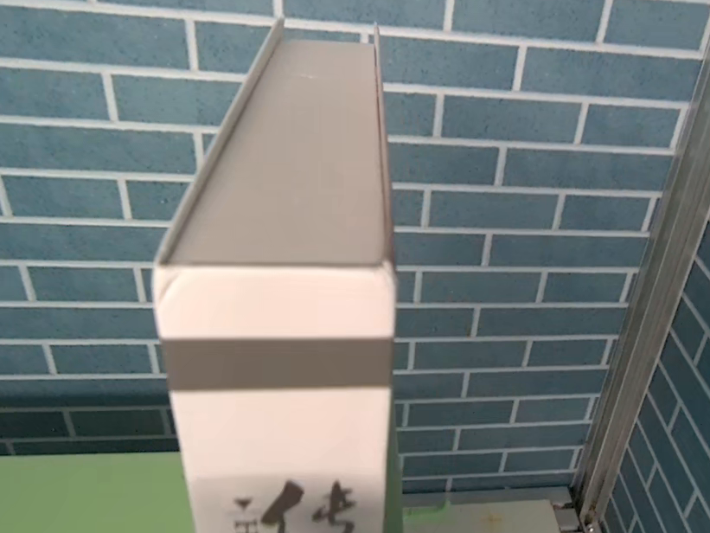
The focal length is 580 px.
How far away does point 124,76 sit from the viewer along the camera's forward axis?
1.521 feet

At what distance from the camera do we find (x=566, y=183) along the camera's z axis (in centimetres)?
51.1

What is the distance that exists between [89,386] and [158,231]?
191 millimetres

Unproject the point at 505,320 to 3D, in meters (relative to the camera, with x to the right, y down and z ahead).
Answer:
(0.160, 0.053, 0.594)

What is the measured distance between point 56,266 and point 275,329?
0.510 metres

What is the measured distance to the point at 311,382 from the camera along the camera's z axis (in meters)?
0.112

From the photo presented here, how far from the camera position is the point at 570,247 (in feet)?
1.792

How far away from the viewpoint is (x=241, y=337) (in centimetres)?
10.6

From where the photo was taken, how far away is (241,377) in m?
0.111

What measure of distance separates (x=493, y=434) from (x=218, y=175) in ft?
2.045

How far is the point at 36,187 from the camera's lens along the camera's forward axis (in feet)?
1.684

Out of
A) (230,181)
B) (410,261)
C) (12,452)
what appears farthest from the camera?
(12,452)

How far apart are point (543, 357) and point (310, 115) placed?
0.531 m

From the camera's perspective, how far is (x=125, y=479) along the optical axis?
40.0 centimetres

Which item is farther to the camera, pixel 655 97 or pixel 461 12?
pixel 655 97

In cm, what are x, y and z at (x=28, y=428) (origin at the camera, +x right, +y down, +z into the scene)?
(-32.4, 15.2, 66.1)

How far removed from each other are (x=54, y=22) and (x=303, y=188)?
0.405 m

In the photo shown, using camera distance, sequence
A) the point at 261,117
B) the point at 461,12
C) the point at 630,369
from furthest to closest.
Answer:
1. the point at 630,369
2. the point at 461,12
3. the point at 261,117

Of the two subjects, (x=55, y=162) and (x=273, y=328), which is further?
(x=55, y=162)

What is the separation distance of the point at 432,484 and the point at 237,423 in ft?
2.166

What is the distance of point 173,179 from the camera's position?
1.673 ft

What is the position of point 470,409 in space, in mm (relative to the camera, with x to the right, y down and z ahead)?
(135, 152, 660)

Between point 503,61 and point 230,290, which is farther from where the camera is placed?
point 503,61
